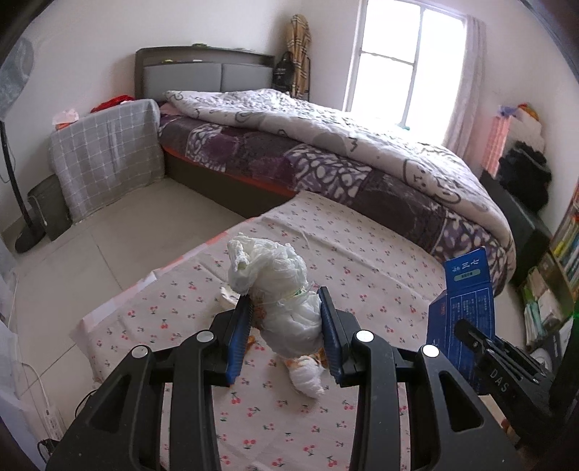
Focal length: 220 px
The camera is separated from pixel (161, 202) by 1031 mm.
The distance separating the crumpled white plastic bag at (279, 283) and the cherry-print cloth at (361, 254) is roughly 394 mm.
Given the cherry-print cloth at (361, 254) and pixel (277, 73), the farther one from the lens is pixel (277, 73).
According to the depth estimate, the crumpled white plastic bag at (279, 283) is 101 mm from the camera.
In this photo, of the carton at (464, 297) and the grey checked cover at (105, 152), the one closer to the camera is the carton.
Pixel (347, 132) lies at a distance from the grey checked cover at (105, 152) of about 1161 mm.
